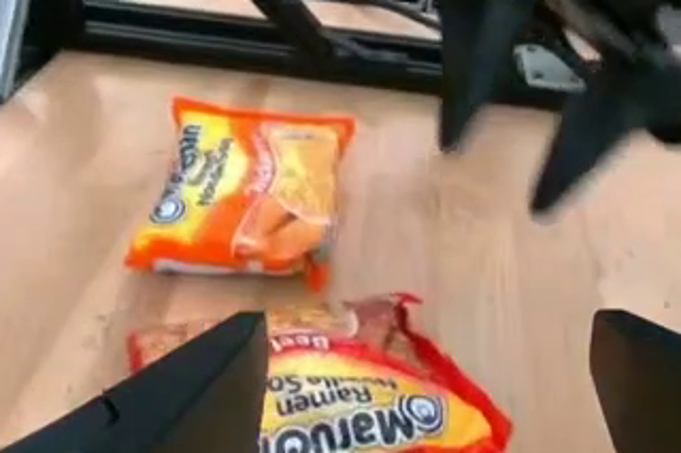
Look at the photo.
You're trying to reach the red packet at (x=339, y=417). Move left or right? From the hand's current position, the red packet at (x=339, y=417) is to the left.
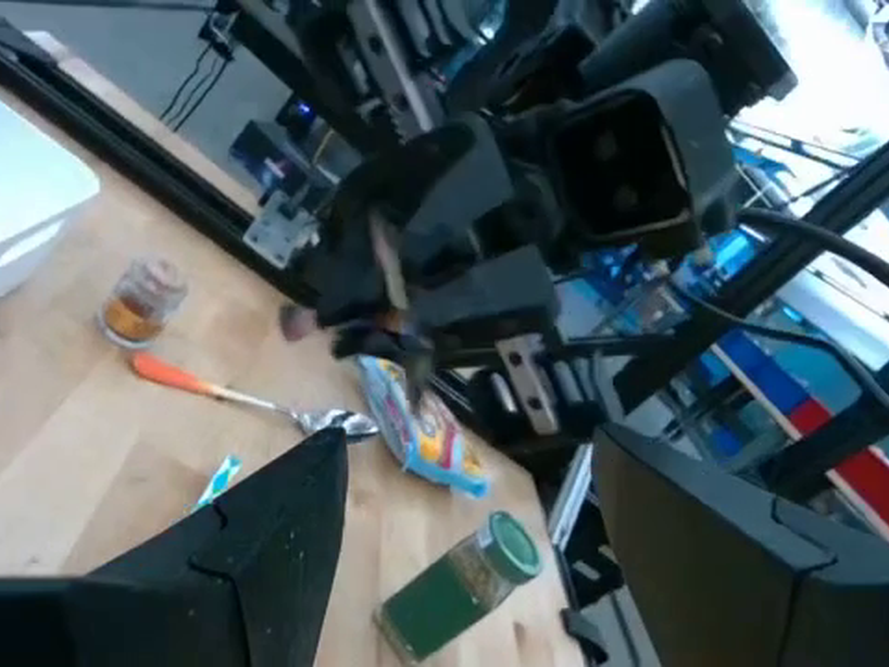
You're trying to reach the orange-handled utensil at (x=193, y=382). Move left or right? From the hand's current position, the orange-handled utensil at (x=193, y=382) is to the left.
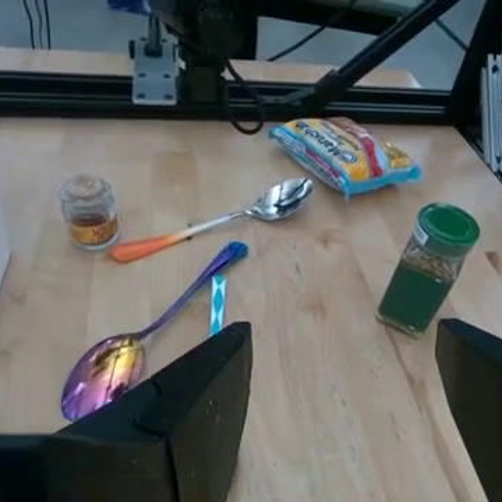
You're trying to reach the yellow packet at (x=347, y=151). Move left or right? From the hand's current position, the yellow packet at (x=347, y=151) is to the right.
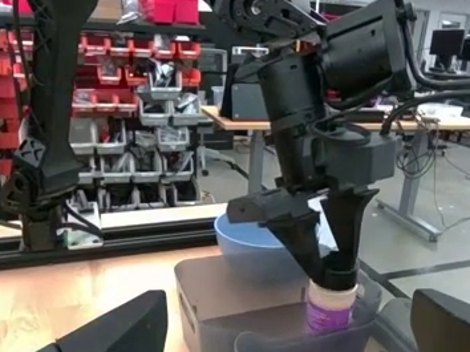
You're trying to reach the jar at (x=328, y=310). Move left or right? From the hand's current position, the jar at (x=328, y=310) is to the right.
